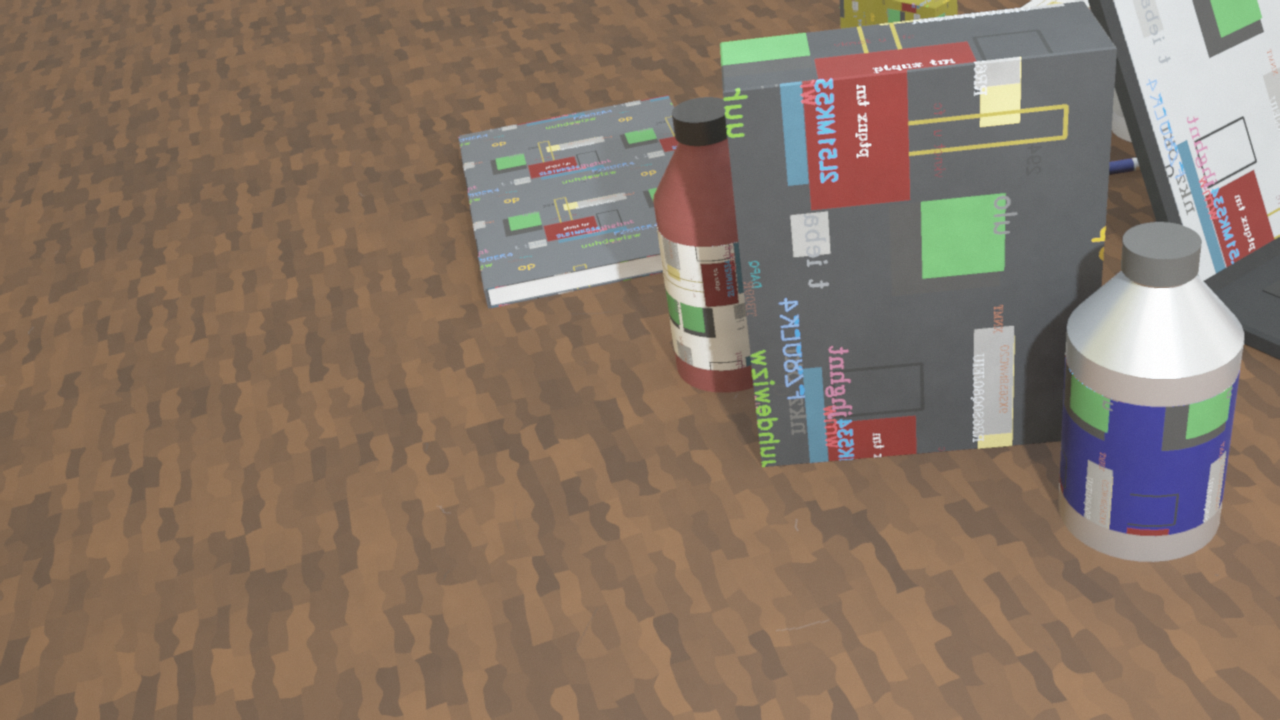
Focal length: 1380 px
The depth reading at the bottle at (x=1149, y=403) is 56.2 centimetres.
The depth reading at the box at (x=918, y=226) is 61.8 centimetres.
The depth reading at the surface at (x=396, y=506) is 71.1 centimetres.
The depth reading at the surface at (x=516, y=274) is 86.5 centimetres.
